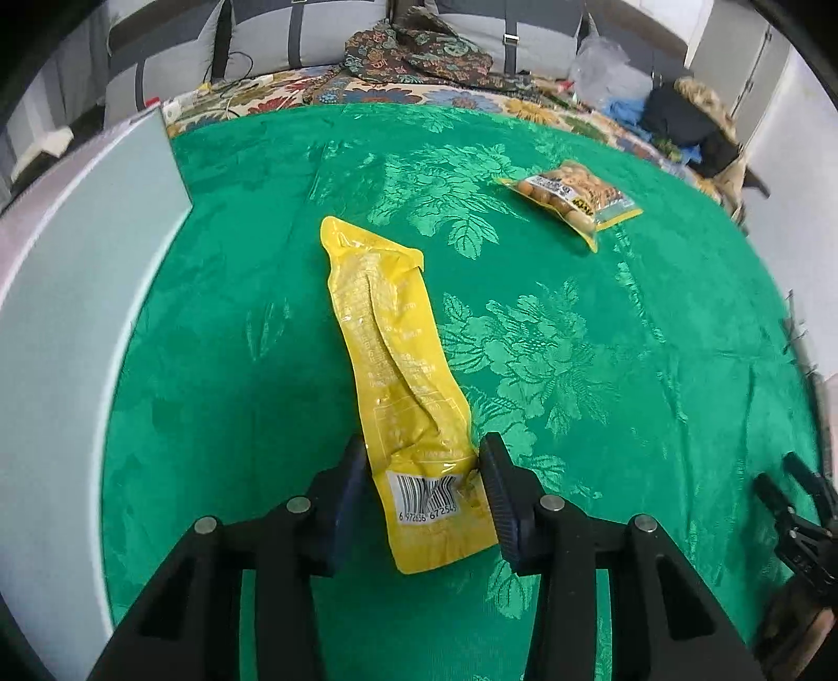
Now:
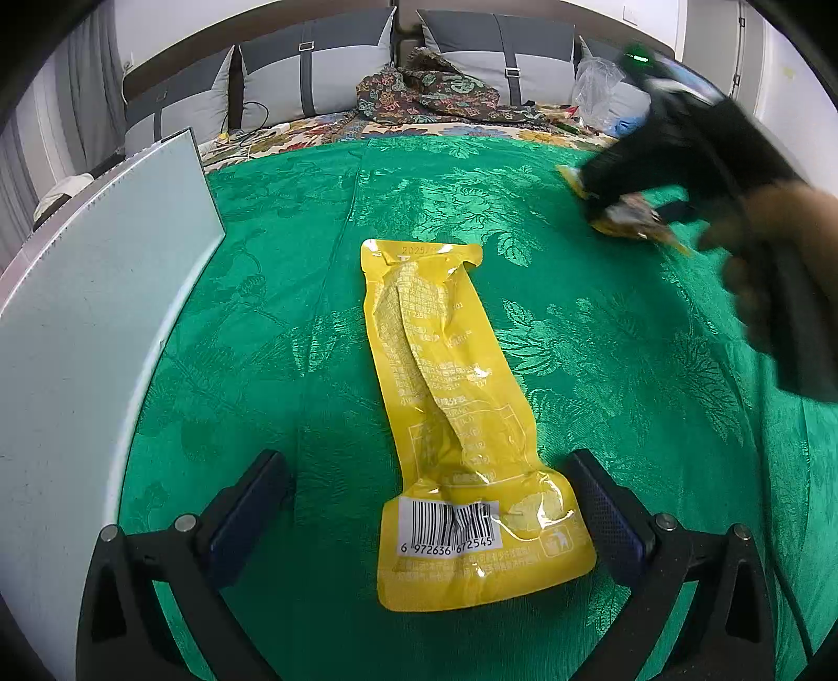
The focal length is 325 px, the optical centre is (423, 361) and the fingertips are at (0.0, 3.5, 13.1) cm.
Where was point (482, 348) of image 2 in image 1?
[427, 344]
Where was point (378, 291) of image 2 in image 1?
[336, 271]
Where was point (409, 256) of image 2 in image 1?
[362, 244]
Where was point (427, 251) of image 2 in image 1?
[378, 244]
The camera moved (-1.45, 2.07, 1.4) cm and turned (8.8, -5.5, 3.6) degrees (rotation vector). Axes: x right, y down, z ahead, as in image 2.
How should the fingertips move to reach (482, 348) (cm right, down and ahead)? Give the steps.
In image 1: (427, 344)
Lens distortion: small
Without the rotation = (427, 344) rotated by (-8.8, 5.5, -3.6) degrees = (459, 393)
Shift in y = 393 − 348 = 45 px
Pixels from centre = 393 − 361 = 32 px
Depth = (focal length × move down − pixels from centre × move ahead) ÷ shift = (325 × 2.07 − 32 × 1.4) ÷ 45 = (672.75 − 44.8) ÷ 45 = 627.95 ÷ 45 = 14.0 cm
Right of the camera = (x − centre x) × depth ÷ focal length = (482 − 423) × 14.0 ÷ 325 = 2.5 cm
Down from the camera = (y − centre y) × depth ÷ focal length = (348 − 361) × 14.0 ÷ 325 = -0.6 cm
Offset = (right, down, depth) − fingertips = (2.5, -0.6, 14.0) − (0.0, 3.5, 13.1) = (2.5, -4.1, 0.9) cm
Between the fingers? no
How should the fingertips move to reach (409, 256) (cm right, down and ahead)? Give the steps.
In image 1: (362, 244)
Lens distortion: small
Without the rotation = (362, 244) rotated by (-8.8, 5.5, -3.6) degrees = (390, 302)
Shift in y = 302 − 256 = 46 px
Pixels from centre = 302 − 361 = -59 px
Depth = (focal length × move down − pixels from centre × move ahead) ÷ shift = (325 × 2.07 − (-59) × 1.4) ÷ 46 = (672.75 − (-82.6)) ÷ 46 = 755.35 ÷ 46 = 16.4 cm
Right of the camera ≈ -0.7 cm
Down from the camera ≈ -5.5 cm
Offset = (right, down, depth) − fingertips = (-0.7, -5.5, 16.4) − (0.0, 3.5, 13.1) = (-0.7, -9.0, 3.3) cm
Between the fingers? no
